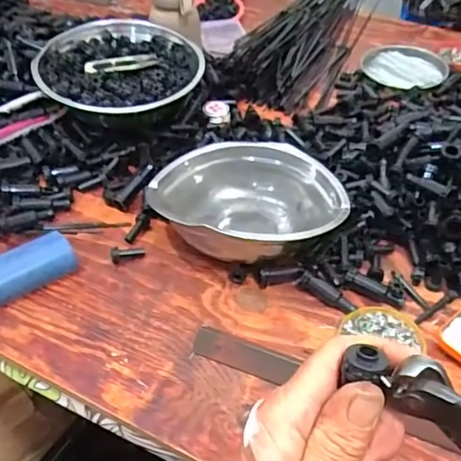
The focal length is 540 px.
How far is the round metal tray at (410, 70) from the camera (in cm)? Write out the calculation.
Opposite edges: (360, 63), (449, 72)
Physical size: about 14.5 cm
Size in the image = sqrt((449 - 360)^2 + (72 - 63)^2) = 89 px
Depth = focal length * physical size / size in the image = 540 * 14.5 / 89 = 88.0 cm
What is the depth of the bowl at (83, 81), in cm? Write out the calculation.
Opposite edges: (30, 71), (205, 71)
Physical size: about 24.2 cm
Size in the image = 205 - 30 = 175 px
Depth = focal length * physical size / size in the image = 540 * 24.2 / 175 = 74.7 cm
